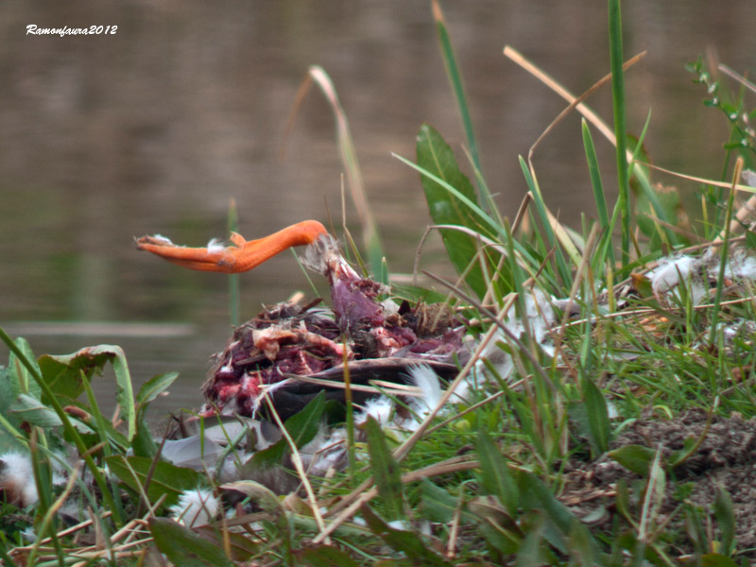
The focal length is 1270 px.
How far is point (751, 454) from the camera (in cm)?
60.1
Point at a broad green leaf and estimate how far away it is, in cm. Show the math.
Location: (451, 205)
Opposite edges: (424, 124), (479, 296)
Size in pixels = sqrt((479 - 424)^2 + (296 - 124)^2) = 181 px
Real size ≈ 12.6 cm
Depth = focal length * real size / size in pixels = 1270 * 12.6 / 181 = 88.4 cm
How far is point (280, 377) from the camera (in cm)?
70.5
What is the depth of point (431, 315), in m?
0.757
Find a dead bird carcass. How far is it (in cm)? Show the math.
Location: (315, 332)
Opposite edges: (139, 247), (465, 354)
Size in pixels = sqrt((465 - 139)^2 + (354 - 247)^2) = 343 px
Real size ≈ 19.8 cm
Depth = focal length * real size / size in pixels = 1270 * 19.8 / 343 = 73.3 cm
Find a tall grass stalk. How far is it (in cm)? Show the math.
Location: (233, 277)
Opposite edges: (232, 197), (234, 326)
Size in pixels = sqrt((234 - 232)^2 + (326 - 197)^2) = 129 px
Real size ≈ 8.8 cm
Depth = focal length * real size / size in pixels = 1270 * 8.8 / 129 = 86.6 cm
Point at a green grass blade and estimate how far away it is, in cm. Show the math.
Location: (351, 169)
Opposite edges: (320, 67), (379, 271)
Size in pixels = sqrt((379 - 320)^2 + (271 - 67)^2) = 212 px
Real size ≈ 13.8 cm
Depth = focal length * real size / size in pixels = 1270 * 13.8 / 212 = 82.7 cm
